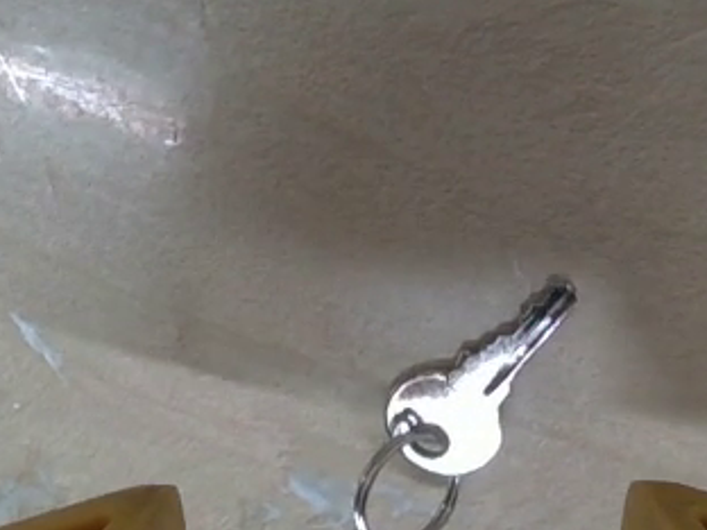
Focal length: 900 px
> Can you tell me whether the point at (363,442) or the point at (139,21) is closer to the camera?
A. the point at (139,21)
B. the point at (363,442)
A.
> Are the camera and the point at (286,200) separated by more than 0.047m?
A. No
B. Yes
B.
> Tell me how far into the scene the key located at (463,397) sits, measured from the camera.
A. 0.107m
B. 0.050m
A.
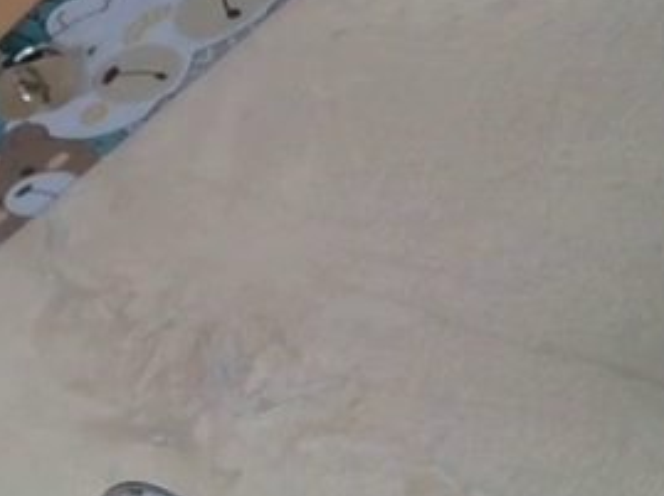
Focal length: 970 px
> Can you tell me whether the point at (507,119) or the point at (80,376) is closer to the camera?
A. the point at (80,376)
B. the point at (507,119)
B.
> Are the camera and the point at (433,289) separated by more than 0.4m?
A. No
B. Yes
A.
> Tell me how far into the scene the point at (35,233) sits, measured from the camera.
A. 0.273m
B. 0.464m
A.
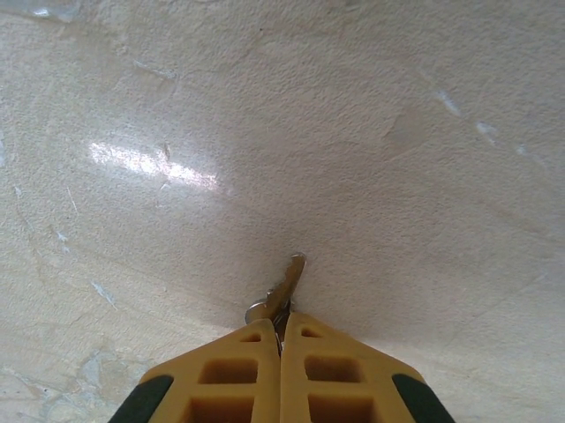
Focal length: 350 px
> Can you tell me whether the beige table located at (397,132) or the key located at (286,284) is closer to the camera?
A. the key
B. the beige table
B.
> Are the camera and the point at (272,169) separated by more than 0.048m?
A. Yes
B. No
A.
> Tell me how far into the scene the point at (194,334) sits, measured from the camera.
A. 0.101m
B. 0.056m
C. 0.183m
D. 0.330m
A.
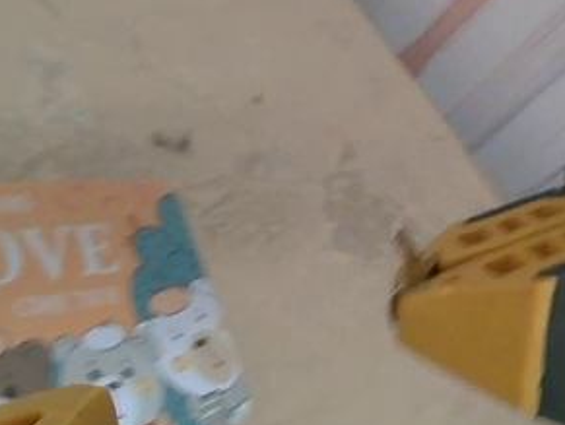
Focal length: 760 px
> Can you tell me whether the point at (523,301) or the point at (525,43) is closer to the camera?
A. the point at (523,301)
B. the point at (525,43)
A.
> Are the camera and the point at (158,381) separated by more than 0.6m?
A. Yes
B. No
B.
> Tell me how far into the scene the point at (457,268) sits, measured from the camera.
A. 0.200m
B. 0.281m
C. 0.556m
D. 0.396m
A.
